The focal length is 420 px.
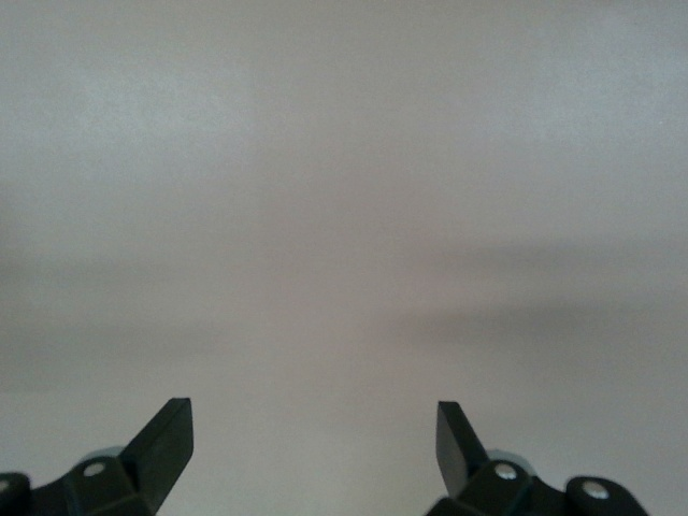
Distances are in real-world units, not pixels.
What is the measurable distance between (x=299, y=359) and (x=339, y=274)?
0.375ft

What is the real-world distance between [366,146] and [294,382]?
0.937 ft

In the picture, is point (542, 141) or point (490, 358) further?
point (490, 358)

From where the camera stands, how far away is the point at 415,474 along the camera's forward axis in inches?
20.69

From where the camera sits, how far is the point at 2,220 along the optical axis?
46.0 centimetres

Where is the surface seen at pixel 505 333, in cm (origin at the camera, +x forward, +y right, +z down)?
(48.4, 18.5, 8.6)

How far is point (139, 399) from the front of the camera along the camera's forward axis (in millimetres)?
506

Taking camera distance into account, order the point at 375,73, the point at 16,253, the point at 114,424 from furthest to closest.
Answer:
the point at 114,424, the point at 16,253, the point at 375,73

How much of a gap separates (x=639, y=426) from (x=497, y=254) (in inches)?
11.38

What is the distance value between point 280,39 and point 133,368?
40.8 centimetres

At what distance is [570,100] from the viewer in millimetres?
428

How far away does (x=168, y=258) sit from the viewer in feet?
1.53

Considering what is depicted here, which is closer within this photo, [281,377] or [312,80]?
[312,80]

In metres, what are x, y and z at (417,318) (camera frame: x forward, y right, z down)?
(0.481, 0.082, 0.068)

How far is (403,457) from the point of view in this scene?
520 millimetres

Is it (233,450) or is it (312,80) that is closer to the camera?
(312,80)

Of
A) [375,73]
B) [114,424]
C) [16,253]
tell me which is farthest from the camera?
[114,424]

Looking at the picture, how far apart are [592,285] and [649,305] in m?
0.07

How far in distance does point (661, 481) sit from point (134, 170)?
0.74m

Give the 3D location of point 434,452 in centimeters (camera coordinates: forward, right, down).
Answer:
(51.8, 11.0, 24.1)

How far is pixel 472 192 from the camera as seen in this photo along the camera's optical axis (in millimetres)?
449

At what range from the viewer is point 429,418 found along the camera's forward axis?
50.8 centimetres

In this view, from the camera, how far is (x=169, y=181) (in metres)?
0.45
